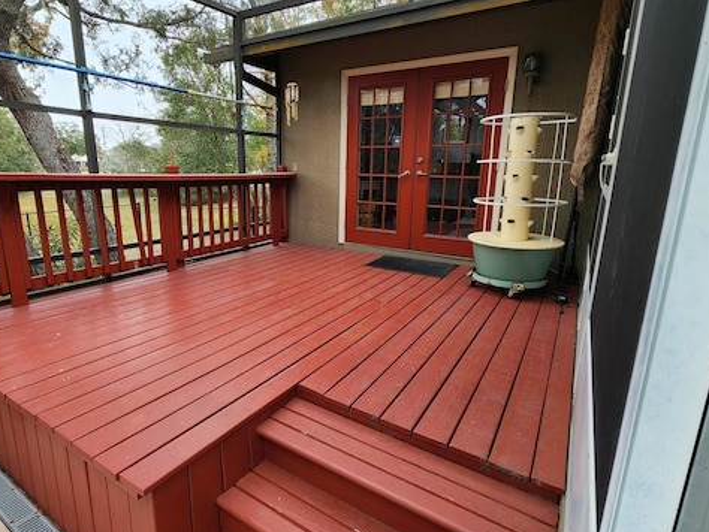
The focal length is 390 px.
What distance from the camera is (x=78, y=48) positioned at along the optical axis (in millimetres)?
3050

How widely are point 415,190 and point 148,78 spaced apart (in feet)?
20.9

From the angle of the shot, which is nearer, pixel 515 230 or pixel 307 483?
pixel 307 483

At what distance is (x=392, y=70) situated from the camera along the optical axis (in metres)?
4.21

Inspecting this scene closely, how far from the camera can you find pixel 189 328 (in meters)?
2.35

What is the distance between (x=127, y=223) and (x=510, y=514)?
10.8m

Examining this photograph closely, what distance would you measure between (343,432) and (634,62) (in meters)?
1.75

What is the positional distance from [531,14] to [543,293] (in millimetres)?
2428

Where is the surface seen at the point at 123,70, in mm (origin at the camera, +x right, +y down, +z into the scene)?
(-4309, -3623, 7005)

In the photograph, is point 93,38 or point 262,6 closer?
point 262,6

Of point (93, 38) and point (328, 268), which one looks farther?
point (93, 38)

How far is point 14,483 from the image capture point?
6.04 ft

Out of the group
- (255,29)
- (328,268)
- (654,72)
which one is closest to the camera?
(654,72)

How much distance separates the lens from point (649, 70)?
0.95 m

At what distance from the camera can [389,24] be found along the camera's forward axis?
3611 millimetres

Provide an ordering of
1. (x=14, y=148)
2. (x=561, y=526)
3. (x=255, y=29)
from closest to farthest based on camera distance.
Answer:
(x=561, y=526) → (x=255, y=29) → (x=14, y=148)

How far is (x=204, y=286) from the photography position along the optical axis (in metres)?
3.18

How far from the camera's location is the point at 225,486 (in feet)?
4.86

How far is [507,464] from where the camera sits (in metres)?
1.35

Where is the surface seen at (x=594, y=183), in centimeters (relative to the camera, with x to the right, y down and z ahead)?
(201, -70, 340)

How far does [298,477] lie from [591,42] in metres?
3.87

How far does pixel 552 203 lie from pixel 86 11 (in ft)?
25.4

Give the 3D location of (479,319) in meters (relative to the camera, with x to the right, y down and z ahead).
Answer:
(0.82, 0.35, 2.67)
